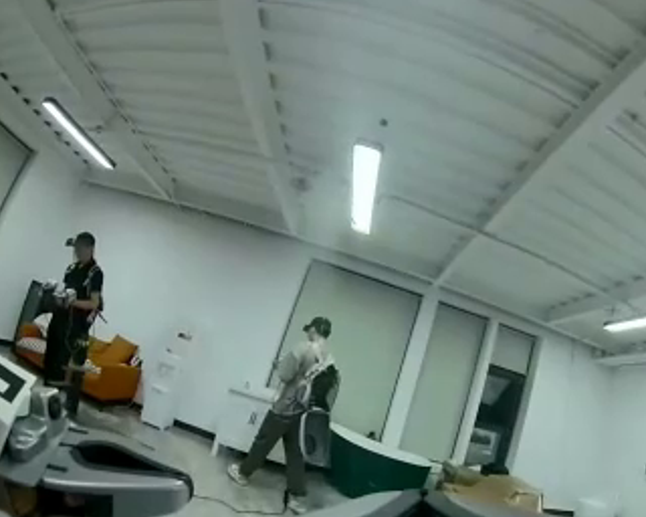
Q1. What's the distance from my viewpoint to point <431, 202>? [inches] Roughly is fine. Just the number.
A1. 105

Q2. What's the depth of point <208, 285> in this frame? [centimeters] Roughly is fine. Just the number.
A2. 417

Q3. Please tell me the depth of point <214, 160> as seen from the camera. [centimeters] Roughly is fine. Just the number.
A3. 349

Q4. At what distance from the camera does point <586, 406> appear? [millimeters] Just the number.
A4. 2849

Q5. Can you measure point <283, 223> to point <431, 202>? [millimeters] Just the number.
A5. 2036

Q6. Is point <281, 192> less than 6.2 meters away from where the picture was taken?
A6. Yes

